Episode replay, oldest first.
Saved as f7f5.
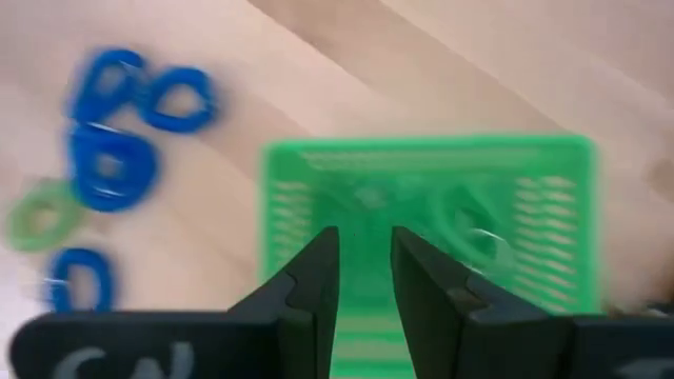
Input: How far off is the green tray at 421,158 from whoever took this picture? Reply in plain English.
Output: From the lens, the green tray at 421,158 is about 184 millimeters away.
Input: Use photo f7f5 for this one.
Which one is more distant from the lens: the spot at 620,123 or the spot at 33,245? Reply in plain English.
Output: Depth comparison of the spot at 620,123 and the spot at 33,245: the farther is the spot at 33,245.
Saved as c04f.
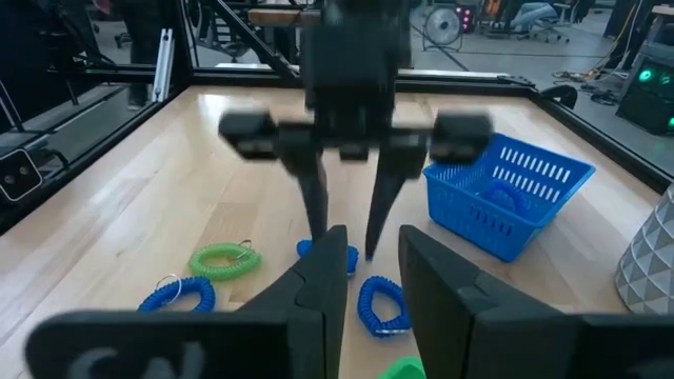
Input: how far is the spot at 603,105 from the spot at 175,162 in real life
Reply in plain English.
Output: As the crow flies, the spot at 175,162 to the spot at 603,105 is 3385 millimeters.
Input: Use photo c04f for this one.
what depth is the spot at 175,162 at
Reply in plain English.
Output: The depth of the spot at 175,162 is 459 millimeters.
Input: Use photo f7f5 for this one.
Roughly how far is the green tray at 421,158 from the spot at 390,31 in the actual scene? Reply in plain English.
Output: The vector from the green tray at 421,158 to the spot at 390,31 has a length of 90 millimeters.
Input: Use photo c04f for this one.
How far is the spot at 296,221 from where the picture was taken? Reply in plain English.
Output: The camera sees the spot at 296,221 at a depth of 358 millimeters.
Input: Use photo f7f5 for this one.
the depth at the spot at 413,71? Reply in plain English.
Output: The spot at 413,71 sits 215 millimeters from the camera.
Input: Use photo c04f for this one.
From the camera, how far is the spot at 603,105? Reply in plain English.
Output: The spot at 603,105 appears at a camera distance of 2757 millimeters.
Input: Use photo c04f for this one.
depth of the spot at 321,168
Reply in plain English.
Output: The camera sees the spot at 321,168 at a depth of 248 millimeters.
